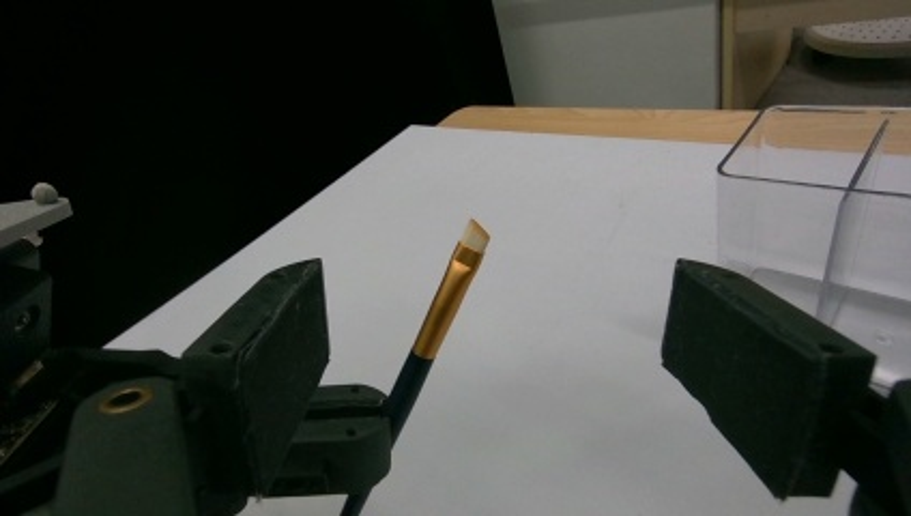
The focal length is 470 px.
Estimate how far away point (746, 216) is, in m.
0.191
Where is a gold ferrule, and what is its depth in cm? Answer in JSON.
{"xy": [467, 259], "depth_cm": 12.2}
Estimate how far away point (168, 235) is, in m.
1.127
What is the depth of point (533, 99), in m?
1.740
